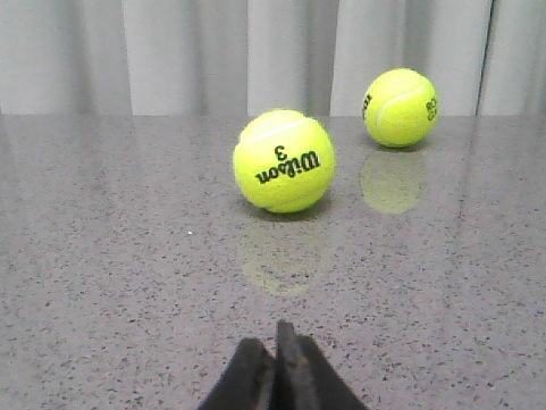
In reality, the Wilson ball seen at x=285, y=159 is 68 millimeters wide.
